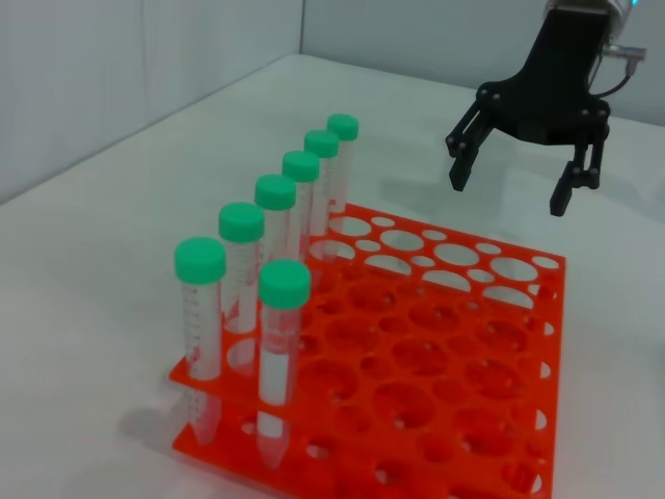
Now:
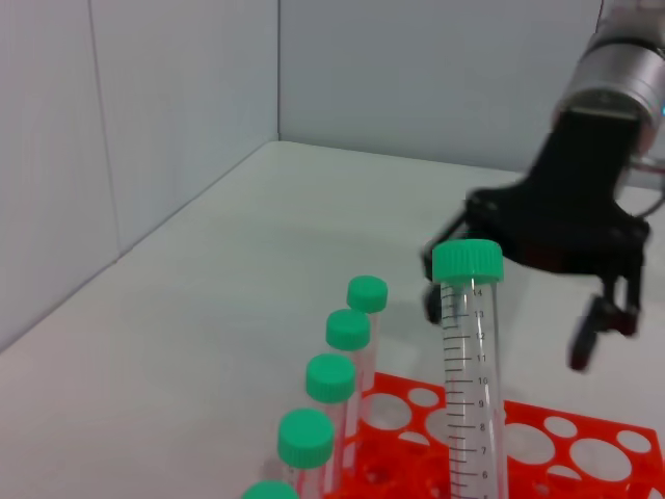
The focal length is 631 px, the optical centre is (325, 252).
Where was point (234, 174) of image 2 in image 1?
[255, 75]
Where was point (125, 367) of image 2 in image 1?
[147, 199]
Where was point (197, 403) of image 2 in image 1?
[204, 228]
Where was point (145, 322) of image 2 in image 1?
[166, 172]
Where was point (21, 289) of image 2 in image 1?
[65, 130]
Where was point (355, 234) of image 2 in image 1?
hidden
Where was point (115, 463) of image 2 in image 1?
[135, 257]
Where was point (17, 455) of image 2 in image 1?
[57, 244]
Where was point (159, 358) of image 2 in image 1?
[176, 196]
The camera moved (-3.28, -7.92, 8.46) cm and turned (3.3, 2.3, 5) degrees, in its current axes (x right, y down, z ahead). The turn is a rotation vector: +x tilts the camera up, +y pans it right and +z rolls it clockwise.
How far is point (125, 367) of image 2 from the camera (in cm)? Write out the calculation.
Match in image 1: (147, 199)
Lens distortion: small
Corrected for the turn = (147, 199) rotated by (-3.3, -2.3, -5) degrees = (117, 252)
Disparity in y = 252 − 367 = -115 px
Pixels from centre = 252 − 252 = 0 px
Depth = (focal length × move down − pixels from centre × move ahead) ÷ disparity = (631 × (-7.92) − 0 × 8.46) ÷ (-115) = (-4997.52 − 0) ÷ (-115) = -4997.52 ÷ (-115) = 43.5 cm
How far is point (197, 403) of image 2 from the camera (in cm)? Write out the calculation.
Match in image 1: (204, 228)
Lens distortion: small
Corrected for the turn = (204, 228) rotated by (-3.3, -2.3, -5) degrees = (177, 276)
Disparity in y = 276 − 403 = -127 px
Pixels from centre = 276 − 252 = 24 px
Depth = (focal length × move down − pixels from centre × move ahead) ÷ disparity = (631 × (-7.92) − 24 × 8.46) ÷ (-127) = (-4997.52 − 203.04) ÷ (-127) = -5200.56 ÷ (-127) = 40.9 cm
